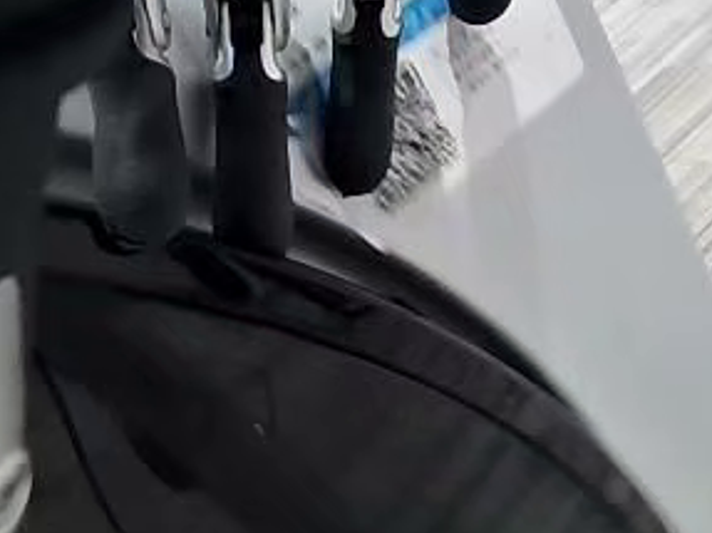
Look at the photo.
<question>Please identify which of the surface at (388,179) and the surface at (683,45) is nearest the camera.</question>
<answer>Pretty sure it's the surface at (388,179).</answer>
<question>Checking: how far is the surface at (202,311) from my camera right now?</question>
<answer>Its depth is about 146 mm.</answer>
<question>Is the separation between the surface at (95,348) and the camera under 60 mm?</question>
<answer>No</answer>
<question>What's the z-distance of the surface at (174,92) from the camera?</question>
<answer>It's 126 mm away.</answer>
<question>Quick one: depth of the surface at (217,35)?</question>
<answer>123 mm or so.</answer>
